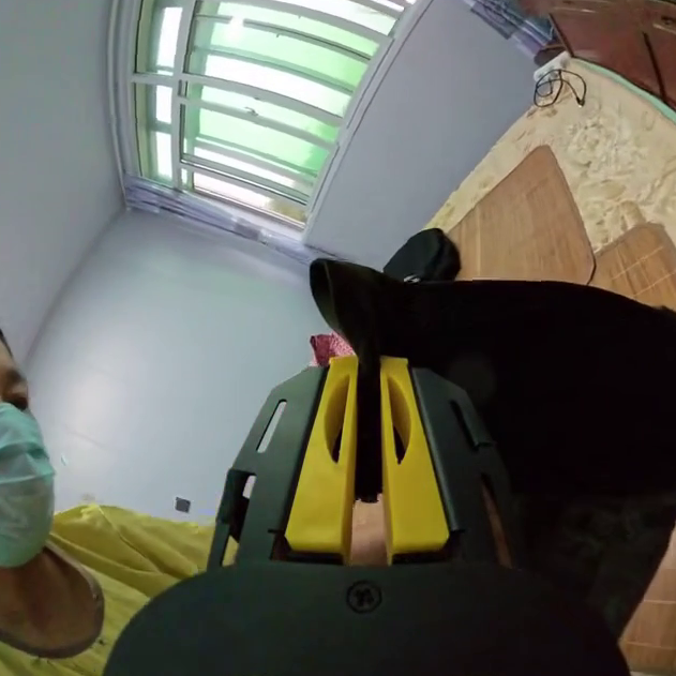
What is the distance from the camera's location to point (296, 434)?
0.270 ft

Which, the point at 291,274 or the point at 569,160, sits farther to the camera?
the point at 291,274

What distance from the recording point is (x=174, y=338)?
2.200 m

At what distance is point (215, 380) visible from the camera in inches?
87.66

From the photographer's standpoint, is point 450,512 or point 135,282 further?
point 135,282

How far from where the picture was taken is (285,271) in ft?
9.236

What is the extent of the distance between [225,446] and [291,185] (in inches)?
86.93

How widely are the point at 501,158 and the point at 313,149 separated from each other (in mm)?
1579

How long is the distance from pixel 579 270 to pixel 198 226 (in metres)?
2.904

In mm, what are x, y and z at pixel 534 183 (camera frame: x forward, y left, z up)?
(730, -583, 496)

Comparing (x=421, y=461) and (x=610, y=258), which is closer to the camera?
(x=421, y=461)

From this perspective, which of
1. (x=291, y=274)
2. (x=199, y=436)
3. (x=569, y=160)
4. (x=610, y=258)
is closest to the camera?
(x=610, y=258)

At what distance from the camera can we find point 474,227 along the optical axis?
1.007 metres

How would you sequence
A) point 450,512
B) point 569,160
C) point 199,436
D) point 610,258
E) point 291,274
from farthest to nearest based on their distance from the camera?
point 291,274 > point 199,436 > point 569,160 > point 610,258 > point 450,512

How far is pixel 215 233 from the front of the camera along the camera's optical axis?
8.686 ft

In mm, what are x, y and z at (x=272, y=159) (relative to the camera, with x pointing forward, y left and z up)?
(2236, 566, 1480)

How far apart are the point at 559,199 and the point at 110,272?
2.918 m

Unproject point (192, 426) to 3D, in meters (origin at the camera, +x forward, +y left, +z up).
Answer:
(2.041, 1.107, -0.634)

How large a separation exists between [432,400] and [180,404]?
2.365 metres

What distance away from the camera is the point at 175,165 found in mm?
2151

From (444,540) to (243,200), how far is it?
3048 mm

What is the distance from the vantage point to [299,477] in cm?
7.1

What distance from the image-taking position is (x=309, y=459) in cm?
7.6
